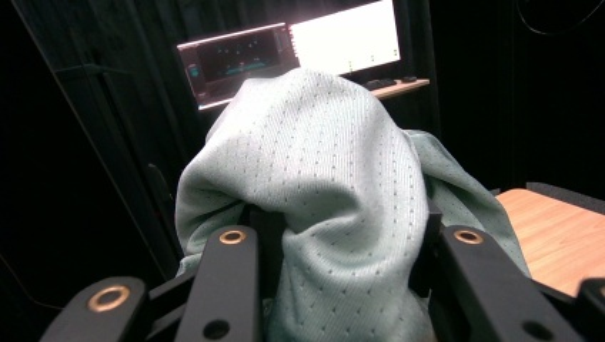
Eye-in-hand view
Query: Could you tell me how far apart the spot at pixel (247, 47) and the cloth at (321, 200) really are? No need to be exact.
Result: 173 cm
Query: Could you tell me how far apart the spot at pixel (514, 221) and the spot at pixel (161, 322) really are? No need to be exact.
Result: 68 cm
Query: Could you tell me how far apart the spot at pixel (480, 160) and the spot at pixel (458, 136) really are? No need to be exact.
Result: 18 cm
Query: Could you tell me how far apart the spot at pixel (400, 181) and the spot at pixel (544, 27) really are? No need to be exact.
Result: 149 cm
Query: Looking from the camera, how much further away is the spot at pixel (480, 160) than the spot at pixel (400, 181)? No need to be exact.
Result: 135 cm
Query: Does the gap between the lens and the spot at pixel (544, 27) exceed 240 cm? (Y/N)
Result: N
